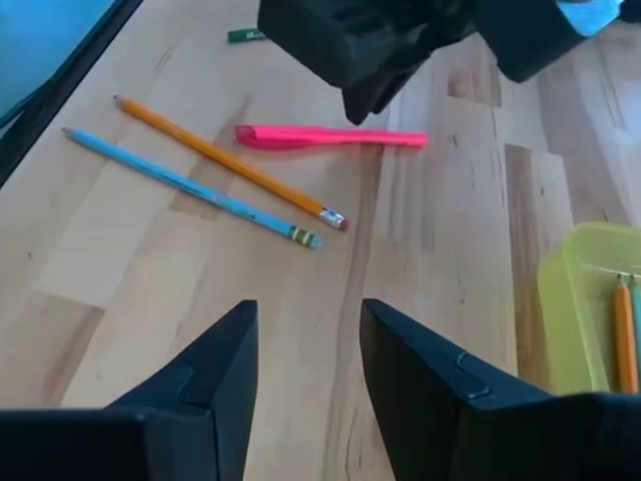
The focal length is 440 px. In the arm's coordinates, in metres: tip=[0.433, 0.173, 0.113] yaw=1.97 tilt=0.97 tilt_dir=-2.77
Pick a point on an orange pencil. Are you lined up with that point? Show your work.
Orange pencil: at (128, 106)
Going straight down, the gripper lands at: (279, 423)
Error right in the image ≈ -0.107 m
Error up in the image ≈ 0.206 m
Image right, in the arm's axes = (cos(yaw), sin(yaw)) = (cos(1.97), sin(1.97)) = (-0.389, 0.921)
Image up, in the arm's axes = (-sin(yaw), cos(yaw)) = (-0.921, -0.389)
Move = error right · image right + error up · image up = -0.107 · (-0.389, 0.921) + 0.206 · (-0.921, -0.389) = (-0.148, -0.179) m
New position = tip + move = (0.433, 0.173) + (-0.148, -0.179) = (0.285, -0.006) m
Distance to move = √((-0.148)² + (-0.179)²) = 0.232 m
Lined up (within 0.02 m)? 0.232 ≥ 0.02, so no
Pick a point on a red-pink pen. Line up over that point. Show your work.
Red-pink pen: at (267, 138)
Going straight down, the gripper lands at: (279, 423)
Error right in the image ≈ -0.009 m
Error up in the image ≈ 0.177 m
Image right, in the arm's axes = (cos(yaw), sin(yaw)) = (cos(1.97), sin(1.97)) = (-0.389, 0.921)
Image up, in the arm's axes = (-sin(yaw), cos(yaw)) = (-0.921, -0.389)
Move = error right · image right + error up · image up = -0.009 · (-0.389, 0.921) + 0.177 · (-0.921, -0.389) = (-0.160, -0.077) m
New position = tip + move = (0.433, 0.173) + (-0.160, -0.077) = (0.273, 0.096) m
Distance to move = √((-0.160)² + (-0.077)²) = 0.178 m
Lined up already (within 0.02 m)? 0.178 ≥ 0.02, so no
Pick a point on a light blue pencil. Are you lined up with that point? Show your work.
Light blue pencil: at (128, 159)
Going straight down, the gripper lands at: (279, 423)
Error right in the image ≈ -0.098 m
Error up in the image ≈ 0.156 m
Image right, in the arm's axes = (cos(yaw), sin(yaw)) = (cos(1.97), sin(1.97)) = (-0.389, 0.921)
Image up, in the arm's axes = (-sin(yaw), cos(yaw)) = (-0.921, -0.389)
Move = error right · image right + error up · image up = -0.098 · (-0.389, 0.921) + 0.156 · (-0.921, -0.389) = (-0.106, -0.151) m
New position = tip + move = (0.433, 0.173) + (-0.106, -0.151) = (0.327, 0.022) m
Distance to move = √((-0.106)² + (-0.151)²) = 0.184 m
Lined up (within 0.02 m)? 0.184 ≥ 0.02, so no
